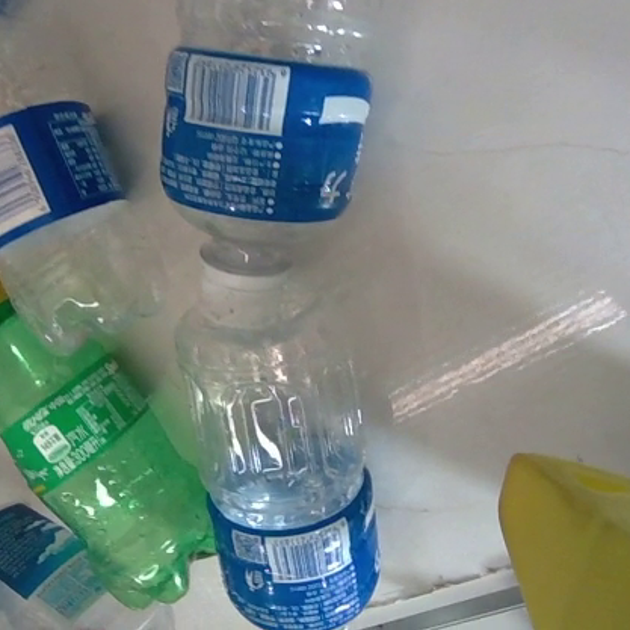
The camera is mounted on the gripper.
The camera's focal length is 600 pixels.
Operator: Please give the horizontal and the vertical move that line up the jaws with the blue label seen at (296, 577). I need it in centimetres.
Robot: 2 centimeters right and 11 centimeters down.
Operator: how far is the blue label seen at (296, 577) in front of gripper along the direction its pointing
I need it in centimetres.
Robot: Around 7 centimeters forward.
